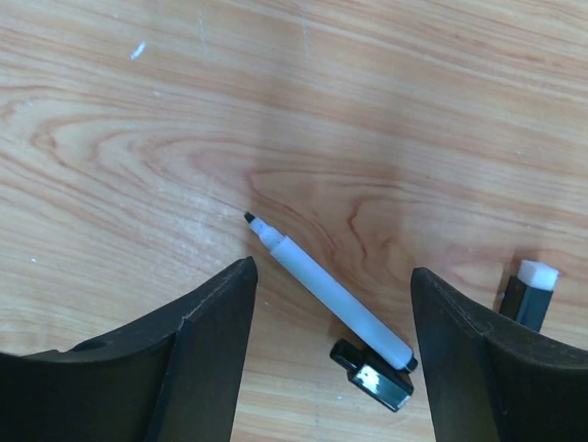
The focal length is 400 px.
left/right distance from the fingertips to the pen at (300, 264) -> left: 0.5 in
